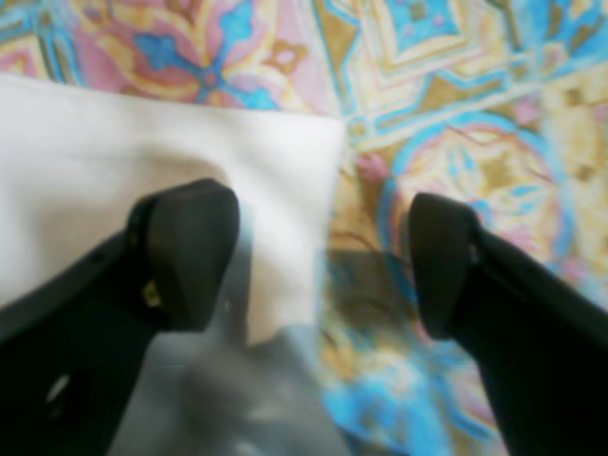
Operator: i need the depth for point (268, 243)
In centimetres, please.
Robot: About 14.4 cm.
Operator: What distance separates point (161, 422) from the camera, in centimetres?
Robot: I'd estimate 14.5 cm.
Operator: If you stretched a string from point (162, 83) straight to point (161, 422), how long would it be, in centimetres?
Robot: Roughly 13.8 cm in a straight line.
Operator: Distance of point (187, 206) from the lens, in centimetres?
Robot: About 8.1 cm from the camera.
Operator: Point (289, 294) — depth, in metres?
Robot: Somewhere near 0.146 m.
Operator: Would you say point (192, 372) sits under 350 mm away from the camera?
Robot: yes
